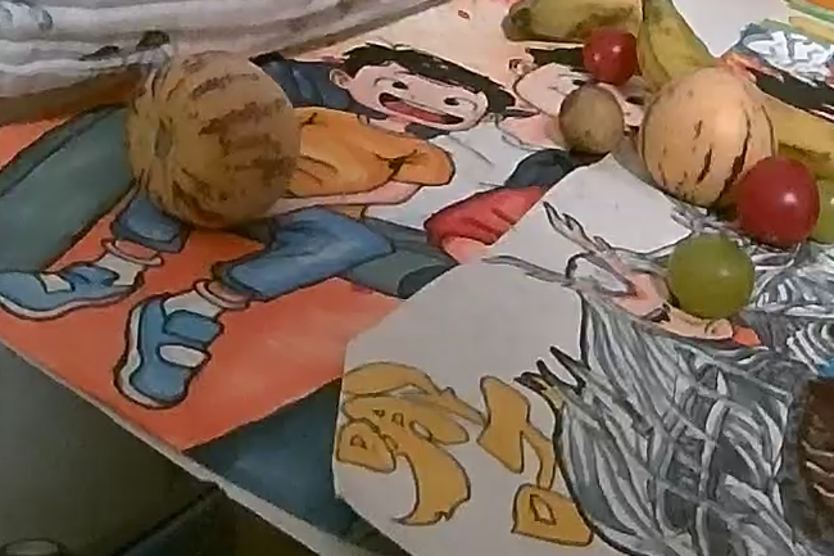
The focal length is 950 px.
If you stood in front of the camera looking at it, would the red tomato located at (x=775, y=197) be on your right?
No
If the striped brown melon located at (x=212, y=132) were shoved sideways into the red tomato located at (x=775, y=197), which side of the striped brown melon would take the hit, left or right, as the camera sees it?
Right
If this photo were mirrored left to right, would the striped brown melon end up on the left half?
No
